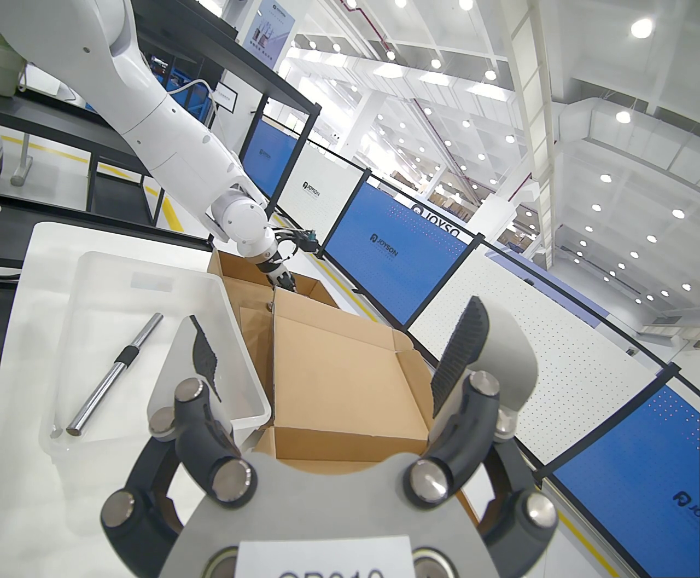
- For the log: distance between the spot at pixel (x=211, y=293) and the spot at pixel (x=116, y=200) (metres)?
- About 1.850 metres, straight-line.
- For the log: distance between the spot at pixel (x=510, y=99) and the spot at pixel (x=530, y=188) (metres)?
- About 1.495 metres, straight-line.
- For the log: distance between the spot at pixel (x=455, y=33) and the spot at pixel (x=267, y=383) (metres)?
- About 4.709 metres, straight-line.
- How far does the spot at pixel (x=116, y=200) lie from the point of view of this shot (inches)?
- Its depth is about 66.5 inches.
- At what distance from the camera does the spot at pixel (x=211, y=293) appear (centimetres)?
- Looks like 46.2 centimetres.
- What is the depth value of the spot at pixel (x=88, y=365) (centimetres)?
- The spot at pixel (x=88, y=365) sits about 31.6 centimetres away.
